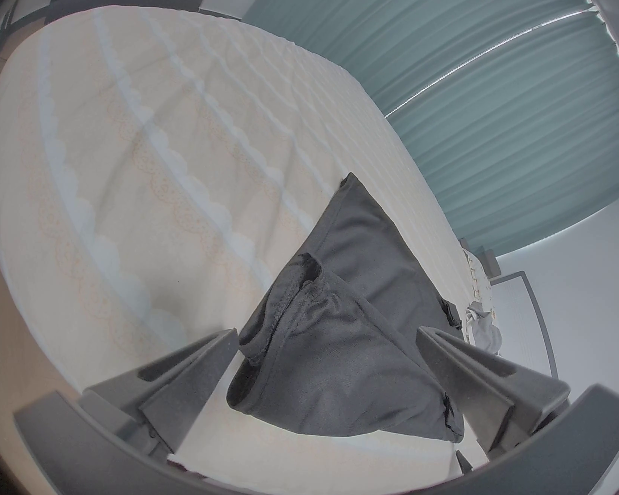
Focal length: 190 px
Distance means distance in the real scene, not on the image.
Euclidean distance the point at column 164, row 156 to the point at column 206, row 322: 4.9in
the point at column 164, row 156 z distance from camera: 4.8in
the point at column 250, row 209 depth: 6.4in
